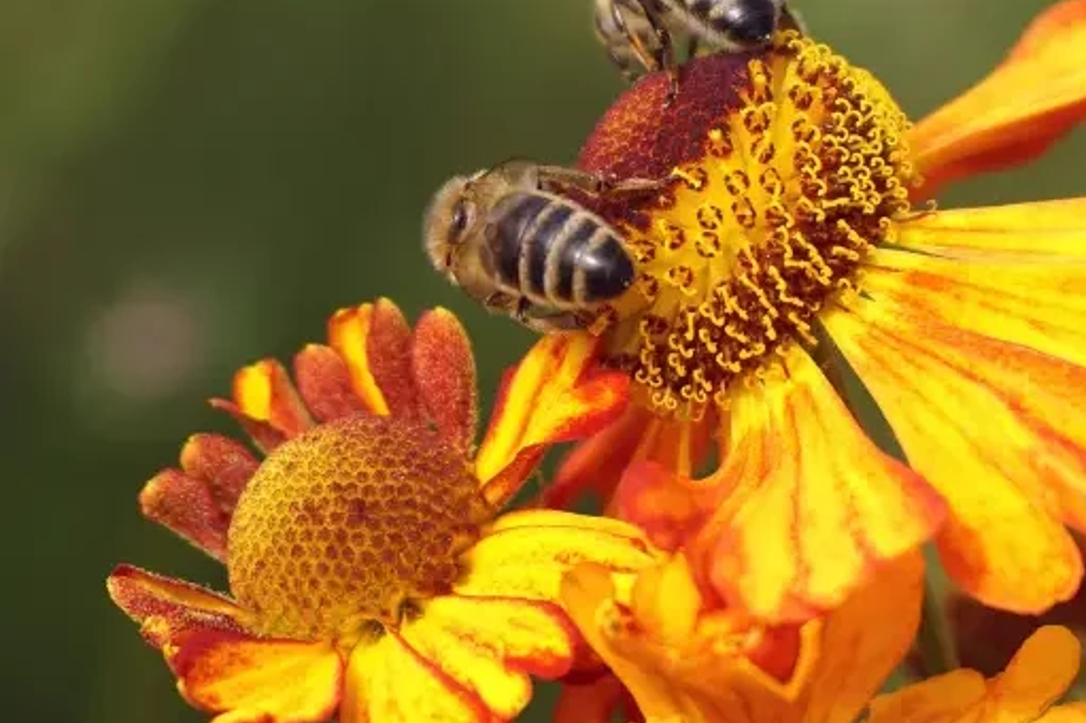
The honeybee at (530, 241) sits 14.0 cm from the camera.
